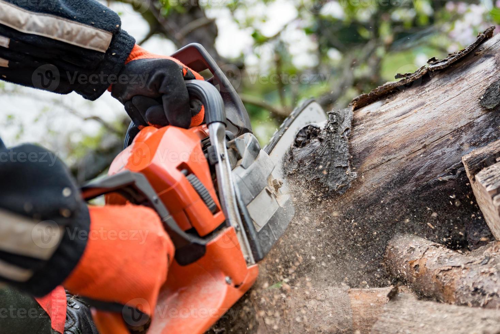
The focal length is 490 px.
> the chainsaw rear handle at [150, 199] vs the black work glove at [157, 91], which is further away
the black work glove
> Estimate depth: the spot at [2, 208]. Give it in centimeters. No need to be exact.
approx. 42 centimeters
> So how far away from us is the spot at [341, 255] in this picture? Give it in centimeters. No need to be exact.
approx. 70 centimeters
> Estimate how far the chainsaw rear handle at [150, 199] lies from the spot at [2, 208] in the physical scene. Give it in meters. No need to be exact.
approx. 0.14 meters
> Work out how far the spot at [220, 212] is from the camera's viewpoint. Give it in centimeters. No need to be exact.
approx. 56 centimeters
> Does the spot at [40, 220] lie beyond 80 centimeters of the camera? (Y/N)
N
